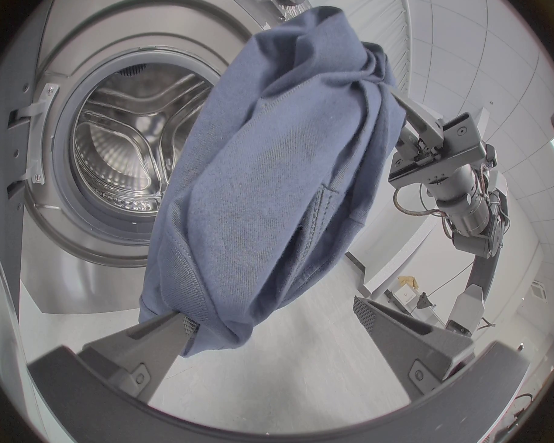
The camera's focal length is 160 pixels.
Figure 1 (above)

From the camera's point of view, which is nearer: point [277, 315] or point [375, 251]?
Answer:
point [277, 315]
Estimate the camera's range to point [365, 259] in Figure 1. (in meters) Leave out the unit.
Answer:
2.27
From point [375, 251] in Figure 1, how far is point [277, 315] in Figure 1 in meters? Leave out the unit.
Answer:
2.13
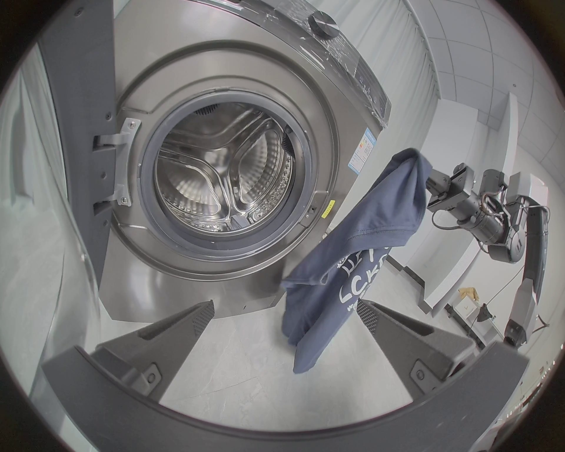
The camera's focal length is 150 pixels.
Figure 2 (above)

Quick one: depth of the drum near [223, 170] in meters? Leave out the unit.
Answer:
0.49
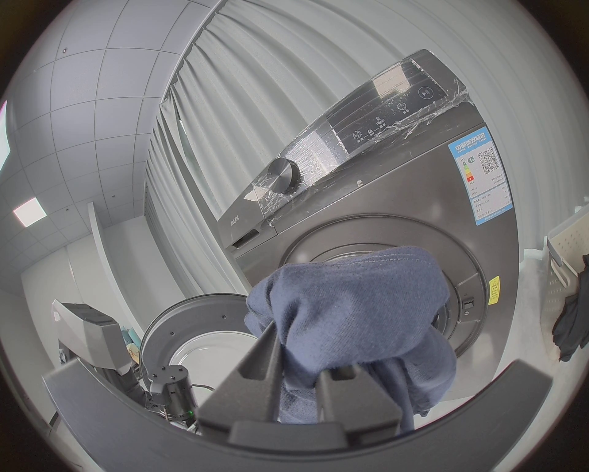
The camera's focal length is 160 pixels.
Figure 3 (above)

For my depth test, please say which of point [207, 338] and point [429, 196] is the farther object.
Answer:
point [207, 338]
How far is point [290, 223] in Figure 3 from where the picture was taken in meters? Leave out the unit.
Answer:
0.29
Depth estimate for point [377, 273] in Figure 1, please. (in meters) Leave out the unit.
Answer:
1.50
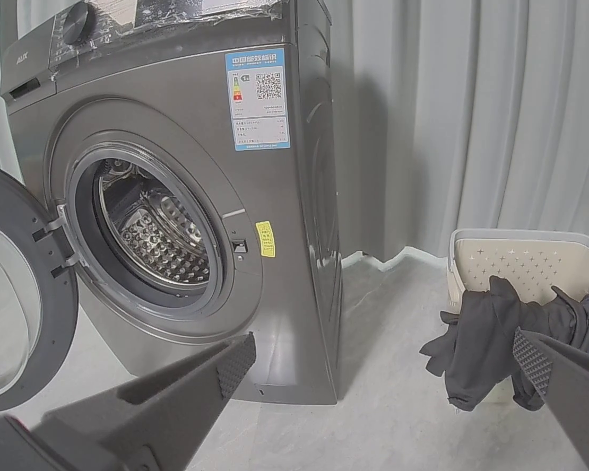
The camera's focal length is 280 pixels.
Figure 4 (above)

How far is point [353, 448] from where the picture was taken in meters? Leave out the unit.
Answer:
0.52
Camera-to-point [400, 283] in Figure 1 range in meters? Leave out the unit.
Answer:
1.92
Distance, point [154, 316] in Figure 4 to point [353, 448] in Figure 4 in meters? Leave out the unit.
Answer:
0.49
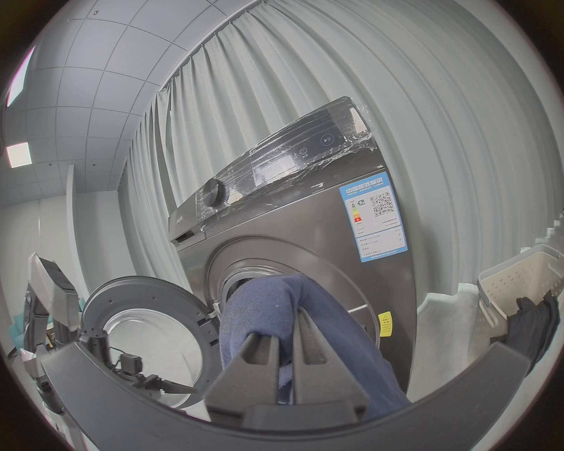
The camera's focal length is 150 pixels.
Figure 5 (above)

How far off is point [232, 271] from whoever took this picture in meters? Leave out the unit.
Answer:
0.34
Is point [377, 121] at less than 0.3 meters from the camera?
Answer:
nope
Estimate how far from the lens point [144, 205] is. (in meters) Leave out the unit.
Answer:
1.57
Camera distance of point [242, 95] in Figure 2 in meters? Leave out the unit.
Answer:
0.17
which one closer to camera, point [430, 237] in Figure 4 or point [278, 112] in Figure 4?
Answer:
point [278, 112] in Figure 4
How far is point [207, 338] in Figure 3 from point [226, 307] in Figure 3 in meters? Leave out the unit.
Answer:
0.09
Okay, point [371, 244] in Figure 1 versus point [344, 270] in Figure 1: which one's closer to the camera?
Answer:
point [344, 270] in Figure 1
